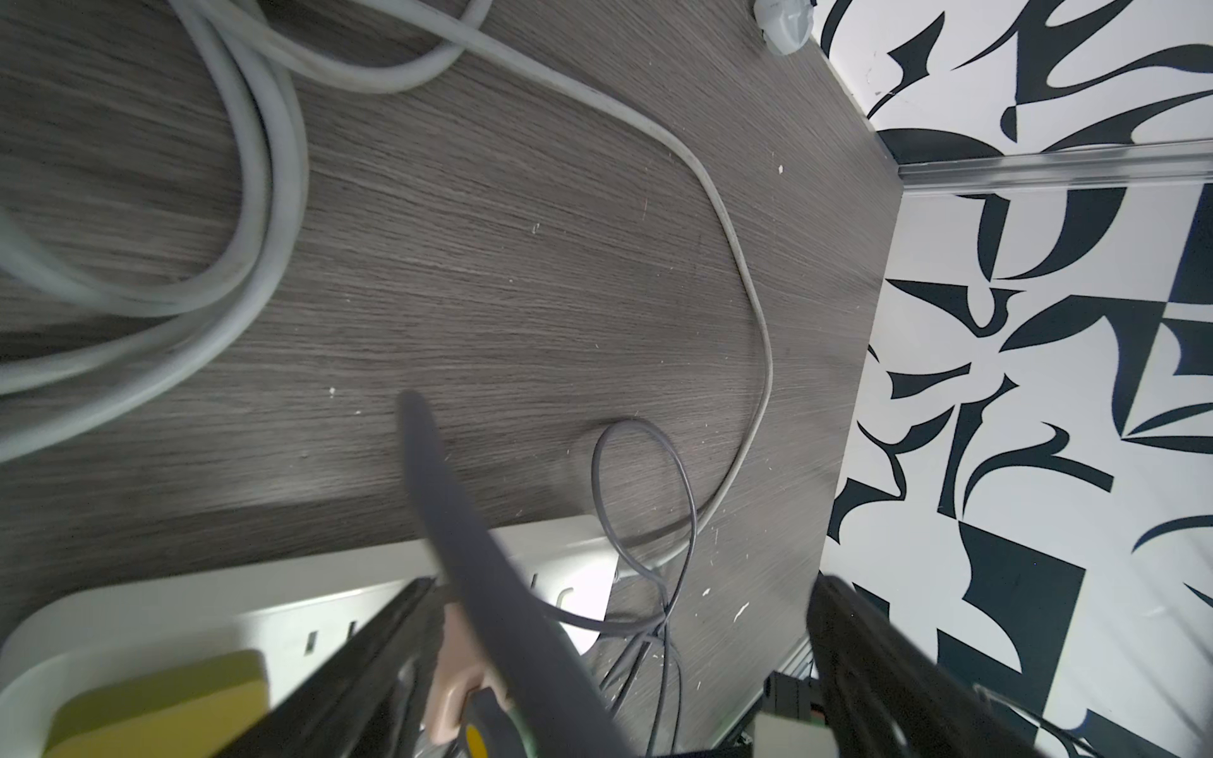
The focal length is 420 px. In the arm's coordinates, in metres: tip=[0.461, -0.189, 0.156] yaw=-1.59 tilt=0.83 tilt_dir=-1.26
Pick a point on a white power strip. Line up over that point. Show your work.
White power strip: at (288, 609)
Where the gripper would land: (403, 440)
Error right in the picture ≈ -0.049 m
Error up in the picture ≈ -0.034 m
Picture right, in the arm's axes = (cos(yaw), sin(yaw)) = (cos(-1.59), sin(-1.59)) = (-0.019, -1.000)
Picture up, in the arm's axes = (-sin(yaw), cos(yaw)) = (1.000, -0.019)
Move = error right * picture right + error up * picture up = -0.049 * (-0.019, -1.000) + (-0.034) * (1.000, -0.019) = (-0.033, 0.050) m
Target = tip + move = (0.461, -0.189) + (-0.033, 0.050) = (0.428, -0.139) m
Distance to move = sqrt((-0.033)^2 + 0.050^2) = 0.060 m
Lined up to begin with (within 0.02 m)? 0.060 >= 0.02, so no
